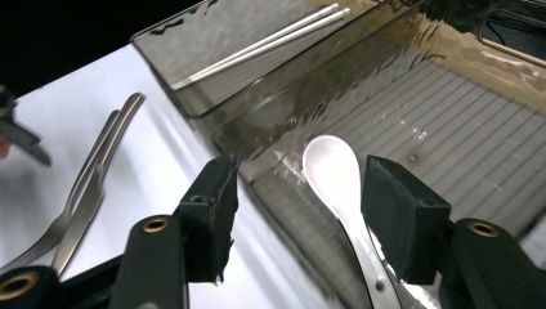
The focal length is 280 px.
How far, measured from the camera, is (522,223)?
0.620ft

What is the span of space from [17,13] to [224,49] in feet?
1.06

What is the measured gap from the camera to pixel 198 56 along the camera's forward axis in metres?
0.33

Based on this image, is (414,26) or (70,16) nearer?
(414,26)

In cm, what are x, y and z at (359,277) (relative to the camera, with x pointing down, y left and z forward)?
(8.3, -5.9, 18.9)

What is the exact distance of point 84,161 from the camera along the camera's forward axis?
30.0 cm

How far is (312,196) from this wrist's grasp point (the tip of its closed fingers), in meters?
0.12

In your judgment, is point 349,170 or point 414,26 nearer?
point 349,170

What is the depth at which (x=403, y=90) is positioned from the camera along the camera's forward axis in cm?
27.6

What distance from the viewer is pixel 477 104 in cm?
25.0

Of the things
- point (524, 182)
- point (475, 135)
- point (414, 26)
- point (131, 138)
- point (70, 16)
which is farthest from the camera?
point (70, 16)

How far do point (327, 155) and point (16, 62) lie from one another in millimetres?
493

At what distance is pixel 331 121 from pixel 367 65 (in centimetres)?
5.9

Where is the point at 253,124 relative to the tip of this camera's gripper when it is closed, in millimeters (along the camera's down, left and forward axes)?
(-30, 24, 108)

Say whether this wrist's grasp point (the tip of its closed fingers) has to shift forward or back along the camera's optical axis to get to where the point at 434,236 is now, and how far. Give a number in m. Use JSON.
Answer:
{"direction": "back", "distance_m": 0.042}

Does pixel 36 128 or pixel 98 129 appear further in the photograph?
pixel 36 128

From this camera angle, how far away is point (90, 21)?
46.4 centimetres

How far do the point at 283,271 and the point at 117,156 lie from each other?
0.699 ft

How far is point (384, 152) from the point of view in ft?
0.79

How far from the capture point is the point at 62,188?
0.28 metres

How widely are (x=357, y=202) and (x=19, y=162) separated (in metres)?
0.37

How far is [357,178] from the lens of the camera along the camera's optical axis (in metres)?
0.21

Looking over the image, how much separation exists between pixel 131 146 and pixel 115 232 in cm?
9.7

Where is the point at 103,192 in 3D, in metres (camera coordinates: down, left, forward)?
(0.037, 0.165, 0.272)

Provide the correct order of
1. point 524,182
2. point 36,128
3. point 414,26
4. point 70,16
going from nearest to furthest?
point 524,182, point 414,26, point 36,128, point 70,16

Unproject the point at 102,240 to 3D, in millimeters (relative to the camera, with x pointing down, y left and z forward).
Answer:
(75, 149, 243)

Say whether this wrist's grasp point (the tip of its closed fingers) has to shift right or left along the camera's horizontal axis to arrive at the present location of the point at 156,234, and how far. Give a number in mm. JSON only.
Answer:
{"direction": "left", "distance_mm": 35}
